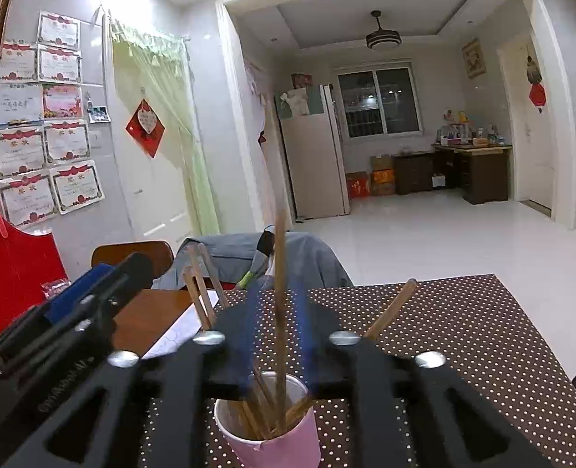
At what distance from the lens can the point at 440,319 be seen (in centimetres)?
39.2

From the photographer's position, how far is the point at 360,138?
4388 mm

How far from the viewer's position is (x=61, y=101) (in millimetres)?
845

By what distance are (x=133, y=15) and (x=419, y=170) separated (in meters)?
4.135

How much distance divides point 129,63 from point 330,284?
5.509 feet

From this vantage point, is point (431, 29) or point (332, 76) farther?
point (332, 76)

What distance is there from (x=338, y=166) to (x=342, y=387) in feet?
11.693

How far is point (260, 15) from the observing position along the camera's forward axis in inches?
94.57

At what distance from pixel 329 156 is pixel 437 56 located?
9.104 ft

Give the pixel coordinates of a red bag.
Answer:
[9,269]

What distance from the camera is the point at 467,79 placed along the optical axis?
323.1cm

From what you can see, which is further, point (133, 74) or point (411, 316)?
point (133, 74)

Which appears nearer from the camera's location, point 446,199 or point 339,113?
point 446,199

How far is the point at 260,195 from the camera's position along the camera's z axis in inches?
91.94

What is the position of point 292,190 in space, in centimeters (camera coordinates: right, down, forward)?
(5.8, -57.7, 368.8)

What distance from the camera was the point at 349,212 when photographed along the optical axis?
146.53 inches

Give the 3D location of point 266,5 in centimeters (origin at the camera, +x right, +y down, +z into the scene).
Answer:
(-16.8, -203.5, 189.7)

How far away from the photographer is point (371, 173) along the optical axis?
4.370m
